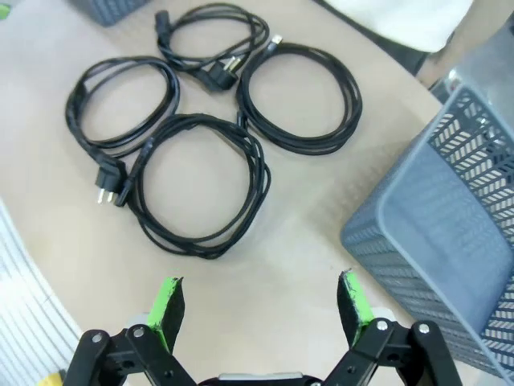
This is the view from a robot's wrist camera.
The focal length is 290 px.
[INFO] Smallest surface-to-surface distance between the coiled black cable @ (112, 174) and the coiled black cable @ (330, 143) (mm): 75
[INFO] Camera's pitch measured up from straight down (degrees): 14
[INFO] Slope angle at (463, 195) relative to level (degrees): 0
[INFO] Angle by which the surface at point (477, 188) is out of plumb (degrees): 4
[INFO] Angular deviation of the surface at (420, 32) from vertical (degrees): 22
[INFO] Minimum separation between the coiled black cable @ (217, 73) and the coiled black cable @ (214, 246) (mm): 37
